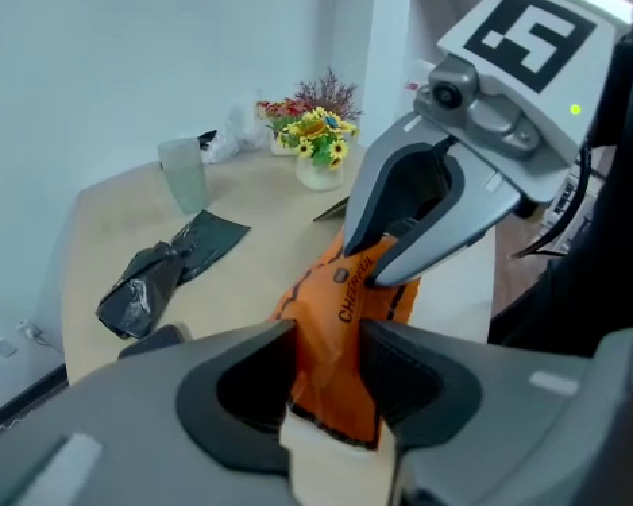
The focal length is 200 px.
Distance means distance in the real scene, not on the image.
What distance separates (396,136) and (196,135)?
0.855m

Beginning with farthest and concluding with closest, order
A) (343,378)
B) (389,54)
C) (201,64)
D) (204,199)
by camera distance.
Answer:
(389,54)
(201,64)
(204,199)
(343,378)

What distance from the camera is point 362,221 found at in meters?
0.131

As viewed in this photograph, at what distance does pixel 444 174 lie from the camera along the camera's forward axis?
0.124m

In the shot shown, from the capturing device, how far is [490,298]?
0.253 m

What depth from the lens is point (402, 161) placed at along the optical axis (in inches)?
4.76

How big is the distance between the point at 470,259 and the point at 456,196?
299mm

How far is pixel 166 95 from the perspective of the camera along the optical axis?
0.497 m

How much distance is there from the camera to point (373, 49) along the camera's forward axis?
2.531 feet

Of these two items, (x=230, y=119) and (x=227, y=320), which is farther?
(x=230, y=119)

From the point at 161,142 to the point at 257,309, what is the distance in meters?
0.766

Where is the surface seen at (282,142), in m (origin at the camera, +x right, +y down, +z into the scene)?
(-0.081, -0.255, 0.426)

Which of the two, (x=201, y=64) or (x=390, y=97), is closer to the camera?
(x=201, y=64)

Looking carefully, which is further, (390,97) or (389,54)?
(390,97)

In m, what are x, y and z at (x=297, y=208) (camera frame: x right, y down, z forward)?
(-0.039, -0.089, 0.402)

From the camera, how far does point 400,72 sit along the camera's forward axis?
104.3 cm

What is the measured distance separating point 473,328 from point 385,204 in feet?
0.736

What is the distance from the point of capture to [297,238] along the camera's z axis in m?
0.339

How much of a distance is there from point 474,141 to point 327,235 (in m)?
0.273

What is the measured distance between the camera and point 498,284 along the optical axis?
4.039 ft

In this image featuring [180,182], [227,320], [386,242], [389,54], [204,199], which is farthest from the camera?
[389,54]

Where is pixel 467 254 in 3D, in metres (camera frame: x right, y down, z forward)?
(0.275, 0.009, 0.320)

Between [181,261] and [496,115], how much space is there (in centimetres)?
33.9
